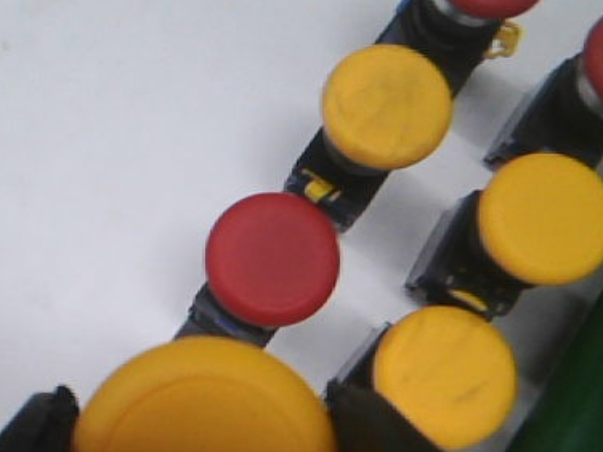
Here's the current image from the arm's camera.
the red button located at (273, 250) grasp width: 37 millimeters
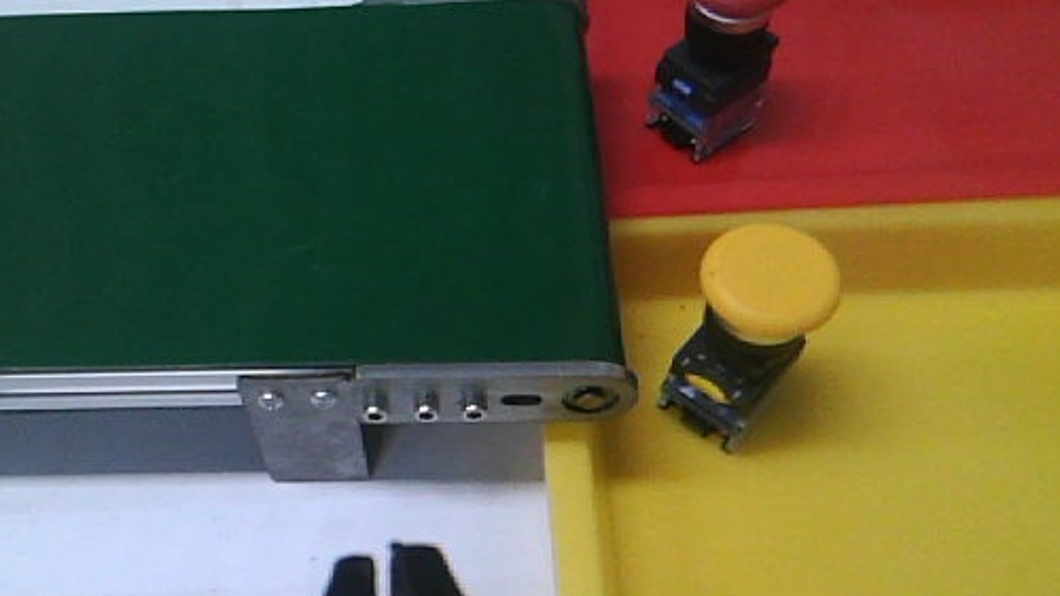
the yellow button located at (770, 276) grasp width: 36 millimeters
